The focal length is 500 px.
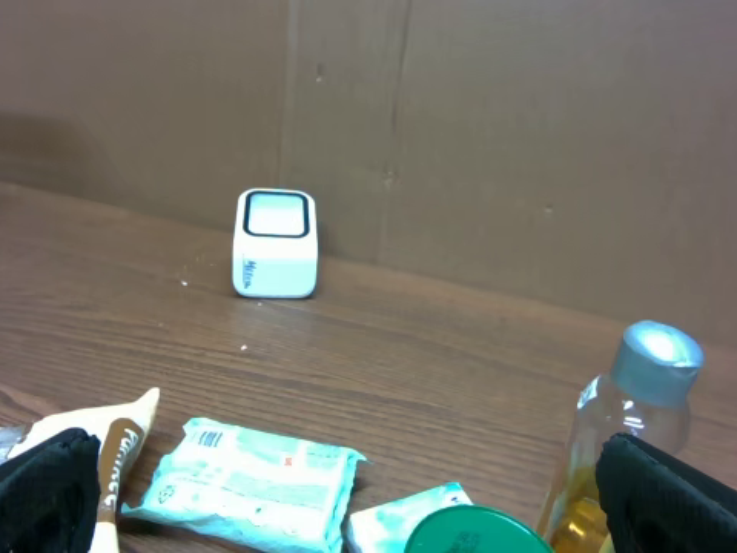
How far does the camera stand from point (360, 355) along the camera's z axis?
1.530 feet

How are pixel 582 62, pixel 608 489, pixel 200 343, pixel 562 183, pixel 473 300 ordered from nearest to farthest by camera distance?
pixel 608 489 → pixel 200 343 → pixel 582 62 → pixel 562 183 → pixel 473 300

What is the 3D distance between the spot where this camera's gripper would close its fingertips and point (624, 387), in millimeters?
165

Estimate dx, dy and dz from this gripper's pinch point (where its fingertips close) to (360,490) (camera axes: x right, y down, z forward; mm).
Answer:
(-4, 105, 228)

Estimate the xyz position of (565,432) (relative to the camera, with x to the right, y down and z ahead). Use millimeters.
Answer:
(158, 125, 399)

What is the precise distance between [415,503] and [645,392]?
0.470ft

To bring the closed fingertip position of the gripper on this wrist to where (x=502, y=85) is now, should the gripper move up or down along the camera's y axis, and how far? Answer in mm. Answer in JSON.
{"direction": "up", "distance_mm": 240}

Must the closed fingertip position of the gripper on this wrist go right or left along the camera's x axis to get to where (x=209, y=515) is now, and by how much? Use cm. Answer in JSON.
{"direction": "left", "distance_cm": 8.4}

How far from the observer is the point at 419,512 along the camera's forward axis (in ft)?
0.915

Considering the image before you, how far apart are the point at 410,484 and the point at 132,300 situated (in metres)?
0.343

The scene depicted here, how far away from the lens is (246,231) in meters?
0.539

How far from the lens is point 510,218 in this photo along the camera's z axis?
1.915ft

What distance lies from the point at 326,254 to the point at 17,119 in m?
0.553

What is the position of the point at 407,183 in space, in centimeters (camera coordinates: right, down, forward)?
(4.8, -11.3, 60.8)

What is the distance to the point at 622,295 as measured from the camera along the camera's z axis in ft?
1.884

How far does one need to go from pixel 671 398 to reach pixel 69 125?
0.837m

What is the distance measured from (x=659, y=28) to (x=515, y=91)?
140 mm

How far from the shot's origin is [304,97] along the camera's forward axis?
61.1 centimetres

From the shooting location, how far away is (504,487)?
33.9 cm

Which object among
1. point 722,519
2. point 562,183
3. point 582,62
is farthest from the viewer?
point 562,183

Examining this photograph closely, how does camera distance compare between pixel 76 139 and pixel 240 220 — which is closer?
pixel 240 220

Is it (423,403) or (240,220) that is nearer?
(423,403)

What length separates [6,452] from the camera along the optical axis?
25.9cm

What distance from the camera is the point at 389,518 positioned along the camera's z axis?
0.275m

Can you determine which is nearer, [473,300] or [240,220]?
[240,220]

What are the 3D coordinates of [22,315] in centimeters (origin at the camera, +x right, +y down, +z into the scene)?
(-32.4, 3.7, 45.8)

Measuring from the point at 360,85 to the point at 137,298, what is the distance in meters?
0.346
